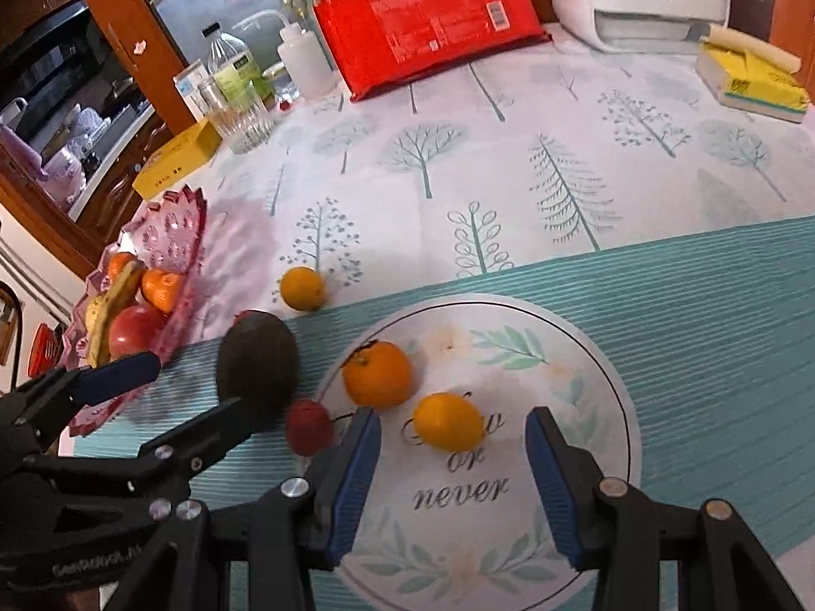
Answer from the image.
- In Hebrew reading order, which of the red apple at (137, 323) or the orange at (378, 373) would be read first?
- The orange
- To slide the pink scalloped tray at (164, 235) toward the centre of the photo, which side of it should I push, left or right?
- Left
- Suppose the image is rotated so its left edge becomes the top edge. Would the orange at (378, 373) be below or above the red apple?
- Below
